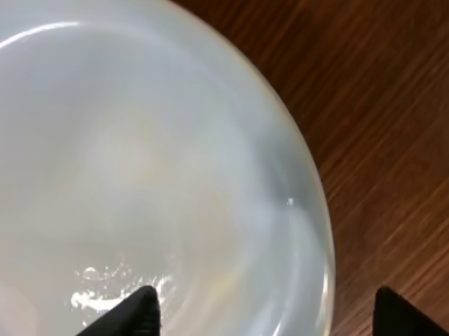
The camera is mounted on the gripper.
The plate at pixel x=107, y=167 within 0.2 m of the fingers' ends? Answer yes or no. Yes.
